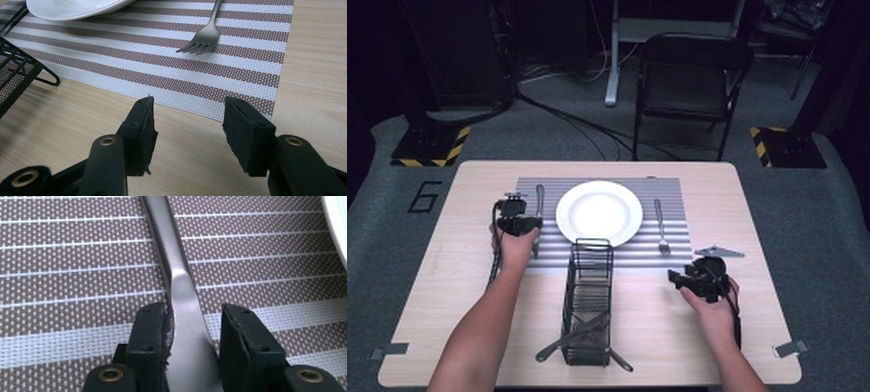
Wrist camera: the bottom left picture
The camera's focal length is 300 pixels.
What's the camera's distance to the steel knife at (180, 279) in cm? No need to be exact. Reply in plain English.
Estimated at 11 centimetres.

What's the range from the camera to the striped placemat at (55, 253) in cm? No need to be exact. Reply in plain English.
The striped placemat at (55, 253) sits about 12 centimetres away.

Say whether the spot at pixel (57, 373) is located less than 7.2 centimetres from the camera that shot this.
no

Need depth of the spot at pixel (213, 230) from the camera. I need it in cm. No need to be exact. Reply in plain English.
About 14 centimetres from the camera.

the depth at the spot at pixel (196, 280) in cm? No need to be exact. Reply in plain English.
Somewhere near 13 centimetres.

